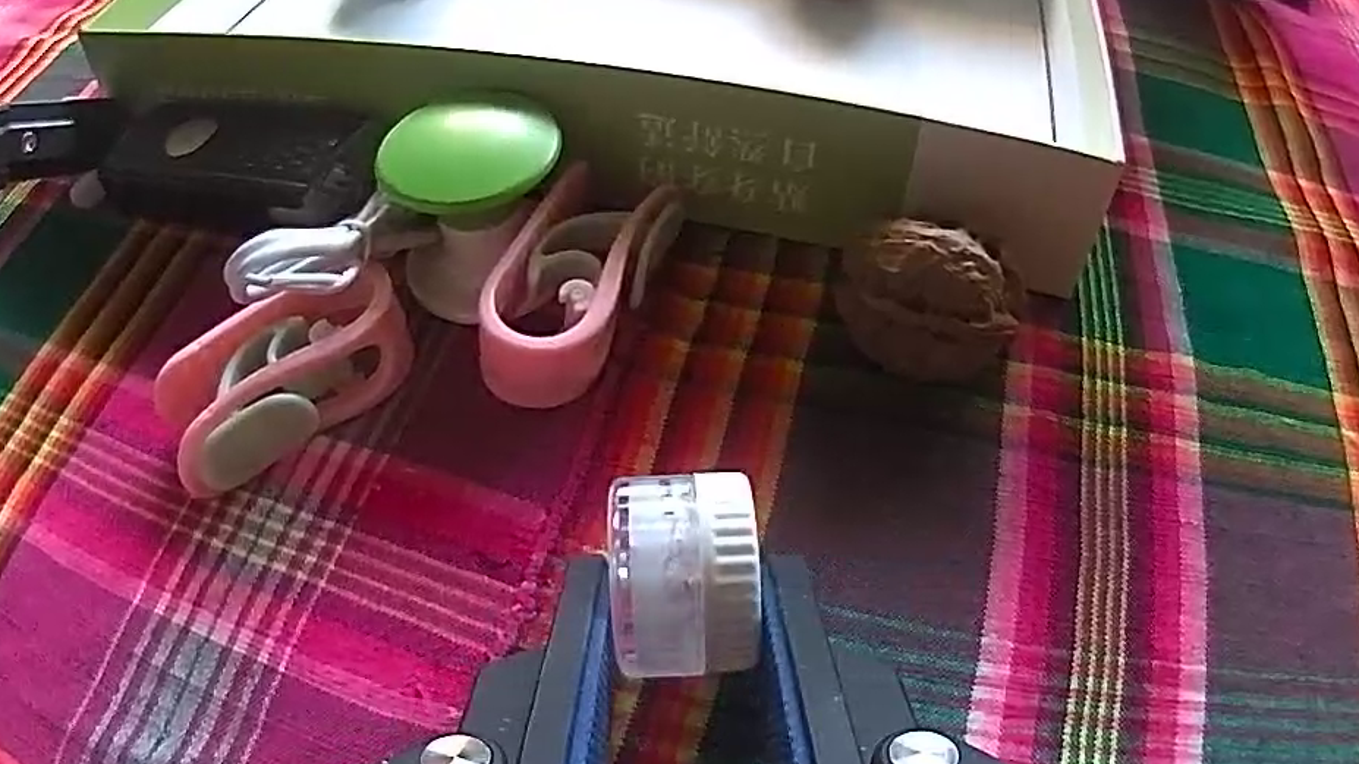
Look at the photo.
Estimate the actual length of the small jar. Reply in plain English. Measured along its longest side, the small jar is about 1.0 inches.
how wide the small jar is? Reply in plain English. The width across the small jar works out to 0.7 inches.
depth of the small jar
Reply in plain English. Seen from the camera, the small jar lies at a depth of 4.1 inches.
